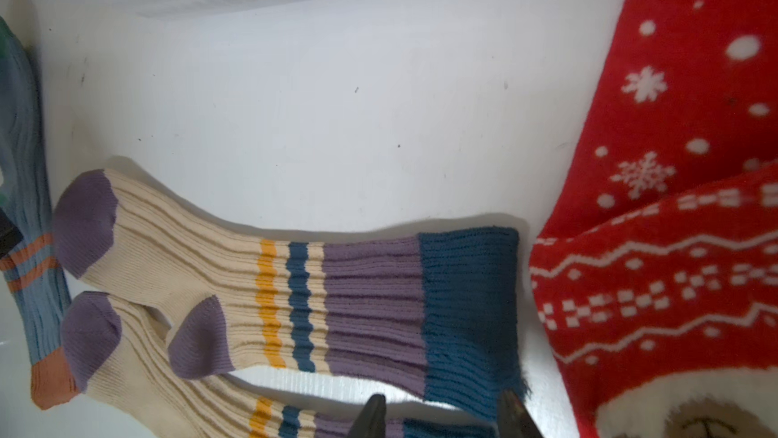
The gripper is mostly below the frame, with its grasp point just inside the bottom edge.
How far is the red sock at <676, 293> beyond where the jaws currently end, along the gripper axis?

Approximately 0.015 metres

Left/right offset of the red sock at <676, 293> with respect to the end effector?

Right 0.075 metres

In the image, to point at the red sock at <676, 293>, up or down for the end effector?

Up

